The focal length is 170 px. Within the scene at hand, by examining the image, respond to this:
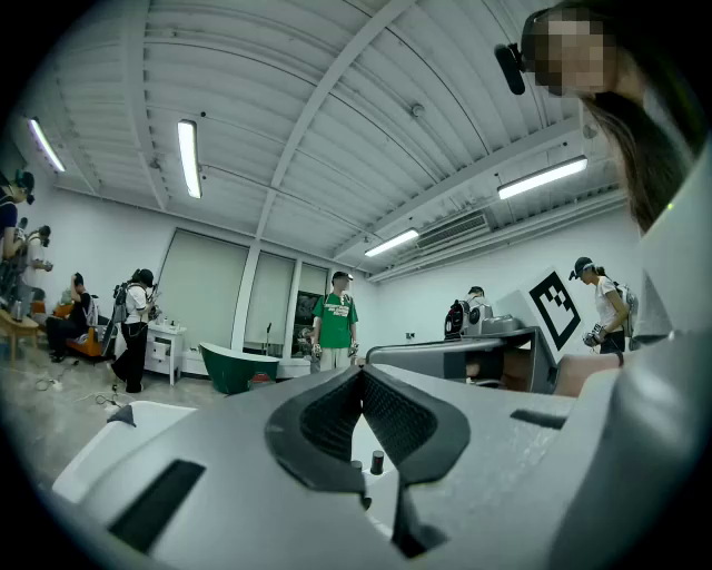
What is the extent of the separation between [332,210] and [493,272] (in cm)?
310.8

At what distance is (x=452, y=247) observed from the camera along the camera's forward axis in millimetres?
2855

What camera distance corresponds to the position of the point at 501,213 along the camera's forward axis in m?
2.243

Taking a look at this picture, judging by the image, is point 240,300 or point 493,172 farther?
point 240,300

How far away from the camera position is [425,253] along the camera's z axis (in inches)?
131.04

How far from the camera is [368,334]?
173.90 inches

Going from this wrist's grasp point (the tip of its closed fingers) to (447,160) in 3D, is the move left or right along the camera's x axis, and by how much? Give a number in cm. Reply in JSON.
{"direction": "right", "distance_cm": 107.6}

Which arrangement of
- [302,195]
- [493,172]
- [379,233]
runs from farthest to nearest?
[379,233], [302,195], [493,172]

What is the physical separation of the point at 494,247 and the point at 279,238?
4.233 m

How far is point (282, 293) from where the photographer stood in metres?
3.414

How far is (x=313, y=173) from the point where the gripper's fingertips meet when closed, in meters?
2.401

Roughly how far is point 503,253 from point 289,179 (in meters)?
3.756

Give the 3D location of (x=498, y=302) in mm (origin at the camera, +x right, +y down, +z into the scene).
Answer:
(2538, 334, 2462)

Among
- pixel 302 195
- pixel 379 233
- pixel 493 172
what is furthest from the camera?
pixel 379 233

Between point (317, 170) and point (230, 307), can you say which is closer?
point (317, 170)

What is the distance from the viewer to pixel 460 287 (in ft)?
10.080

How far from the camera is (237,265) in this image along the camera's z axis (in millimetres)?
2945

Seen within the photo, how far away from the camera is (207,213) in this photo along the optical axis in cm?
238.1

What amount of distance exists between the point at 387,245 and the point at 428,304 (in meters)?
1.667

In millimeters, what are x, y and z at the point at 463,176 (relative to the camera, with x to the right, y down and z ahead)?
(1297, -1309, 1636)

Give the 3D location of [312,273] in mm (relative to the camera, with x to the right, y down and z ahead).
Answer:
(-1077, -248, 3942)

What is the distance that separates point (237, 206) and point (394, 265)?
12.155ft

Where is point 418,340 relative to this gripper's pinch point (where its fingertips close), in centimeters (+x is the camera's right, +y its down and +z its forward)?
(139.5, 122.9, 345.2)

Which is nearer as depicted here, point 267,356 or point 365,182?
point 365,182

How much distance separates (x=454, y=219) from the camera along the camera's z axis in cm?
240.4

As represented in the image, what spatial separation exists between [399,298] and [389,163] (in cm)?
315.4

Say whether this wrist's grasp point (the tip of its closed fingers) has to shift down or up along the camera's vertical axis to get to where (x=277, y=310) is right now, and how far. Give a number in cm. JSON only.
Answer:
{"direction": "down", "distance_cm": 49.9}
